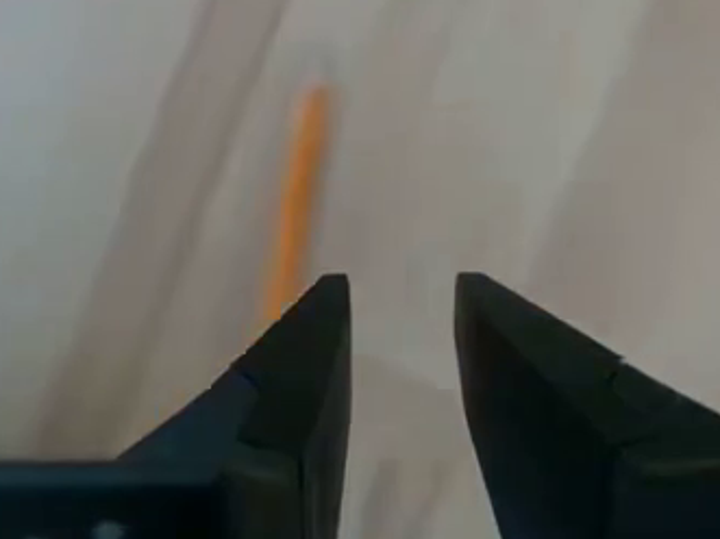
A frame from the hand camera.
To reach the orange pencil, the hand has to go left.
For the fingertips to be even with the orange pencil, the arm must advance 108 mm.
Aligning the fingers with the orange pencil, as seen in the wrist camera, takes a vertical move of 5 mm up.
